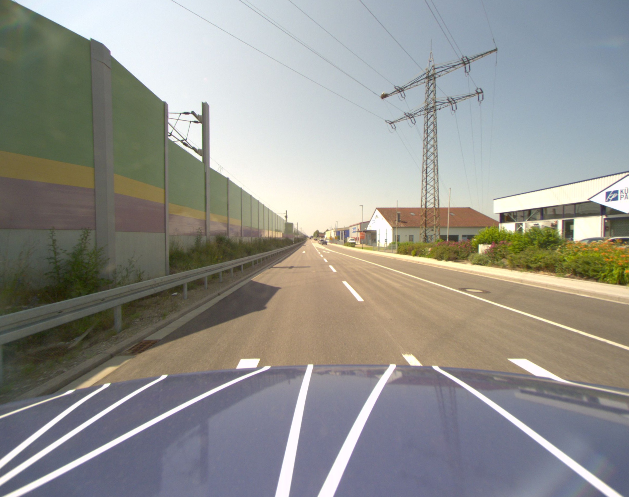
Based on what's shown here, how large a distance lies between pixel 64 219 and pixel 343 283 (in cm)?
788

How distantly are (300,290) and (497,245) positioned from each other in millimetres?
13572

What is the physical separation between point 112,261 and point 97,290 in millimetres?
876

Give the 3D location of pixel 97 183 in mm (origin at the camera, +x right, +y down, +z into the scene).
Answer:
(-5290, -1585, 5812)

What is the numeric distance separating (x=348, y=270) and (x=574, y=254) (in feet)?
32.4

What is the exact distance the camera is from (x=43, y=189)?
5.05m

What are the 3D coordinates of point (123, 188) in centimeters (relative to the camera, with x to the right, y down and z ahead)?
(-526, -165, 658)

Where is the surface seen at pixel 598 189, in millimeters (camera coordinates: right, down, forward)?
(26769, -5568, 23305)

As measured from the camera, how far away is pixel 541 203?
28930 millimetres

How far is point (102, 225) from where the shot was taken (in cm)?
592

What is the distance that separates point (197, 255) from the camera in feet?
42.3

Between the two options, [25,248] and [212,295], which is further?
[212,295]

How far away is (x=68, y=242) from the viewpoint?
5.45m

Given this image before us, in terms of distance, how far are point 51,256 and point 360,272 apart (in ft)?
34.6

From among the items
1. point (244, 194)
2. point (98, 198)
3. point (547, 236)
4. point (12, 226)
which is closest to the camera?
point (12, 226)

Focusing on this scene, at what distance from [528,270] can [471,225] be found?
3873cm

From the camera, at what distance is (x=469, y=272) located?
43.2 feet

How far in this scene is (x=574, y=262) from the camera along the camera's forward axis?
31.8ft

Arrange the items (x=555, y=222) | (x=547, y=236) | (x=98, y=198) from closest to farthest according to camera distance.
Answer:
(x=98, y=198) < (x=547, y=236) < (x=555, y=222)

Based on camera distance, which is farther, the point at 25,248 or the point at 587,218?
the point at 587,218

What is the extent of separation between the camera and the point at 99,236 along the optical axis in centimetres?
589

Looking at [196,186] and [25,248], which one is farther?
[196,186]

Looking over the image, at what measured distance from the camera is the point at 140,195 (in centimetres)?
720
